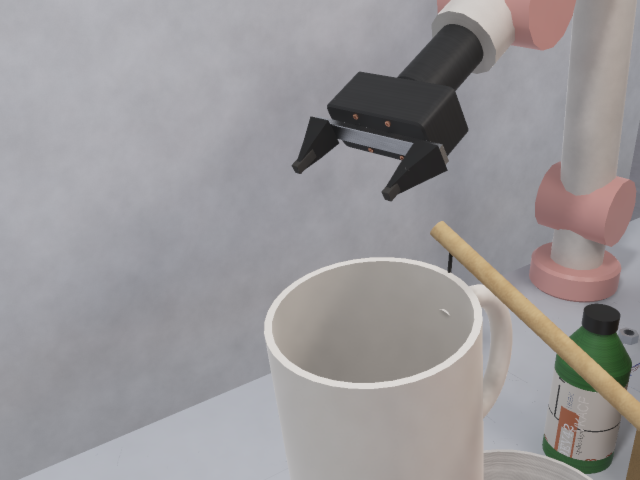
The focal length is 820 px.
As seen in the photo, which lies farther from the camera: the nut at x=628, y=336 or the bottle at x=578, y=405? Tell me briefly. The nut is the more distant one.
does the mug at x=384, y=343 exceed 500 millimeters in distance from the camera
(yes/no) No.
I need the actual distance from the mug at x=384, y=343 to the nut at x=628, y=336, not the on-screen one. (Unit: mm) Tell me briefly. About 634 millimeters, straight-line.
